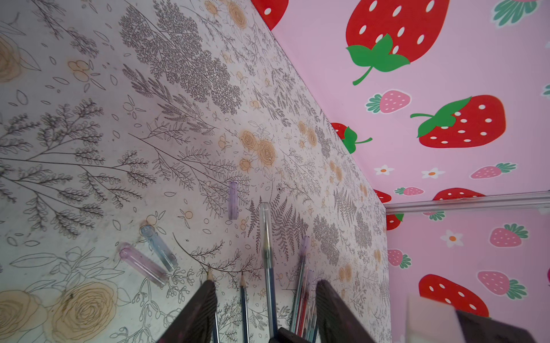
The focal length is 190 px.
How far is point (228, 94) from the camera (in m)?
0.275
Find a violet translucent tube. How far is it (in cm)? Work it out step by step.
Location: (151, 270)
Edges: (121, 248), (166, 281)
Apparent span = sqrt((166 - 121)^2 + (281 - 248)^2) = 56 px
Actual span: about 4.8 cm
Distance from the camera = focal length * actual span / apparent span = 190 * 4.8 / 56 = 16.3 cm
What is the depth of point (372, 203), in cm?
68.5
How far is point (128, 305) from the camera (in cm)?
15.8
